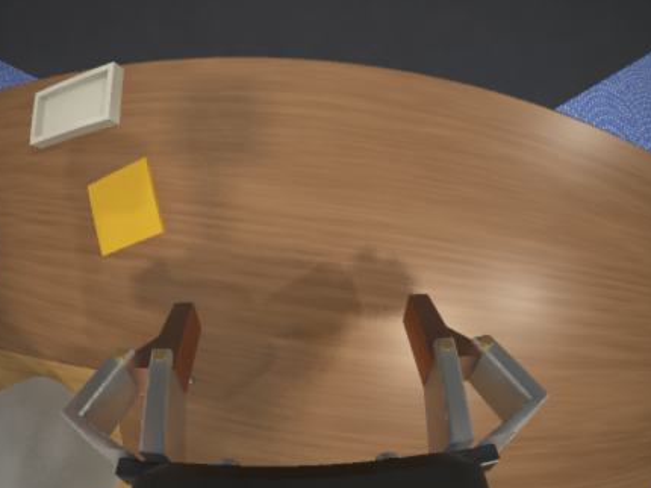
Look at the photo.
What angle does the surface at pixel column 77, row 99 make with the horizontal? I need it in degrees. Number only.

0

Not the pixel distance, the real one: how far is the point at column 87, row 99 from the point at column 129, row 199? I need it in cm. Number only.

8.2

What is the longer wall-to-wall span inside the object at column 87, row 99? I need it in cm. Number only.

6.5

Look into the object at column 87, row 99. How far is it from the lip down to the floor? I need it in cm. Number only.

0.8

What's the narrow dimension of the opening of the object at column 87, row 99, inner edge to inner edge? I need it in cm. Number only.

3.2

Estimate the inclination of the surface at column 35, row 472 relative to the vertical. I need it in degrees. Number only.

2

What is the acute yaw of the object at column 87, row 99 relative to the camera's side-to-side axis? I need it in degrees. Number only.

3

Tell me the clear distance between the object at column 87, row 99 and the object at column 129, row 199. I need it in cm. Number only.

3.1

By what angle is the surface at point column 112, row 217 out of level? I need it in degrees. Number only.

0

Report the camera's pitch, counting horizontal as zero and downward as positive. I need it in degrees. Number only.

88

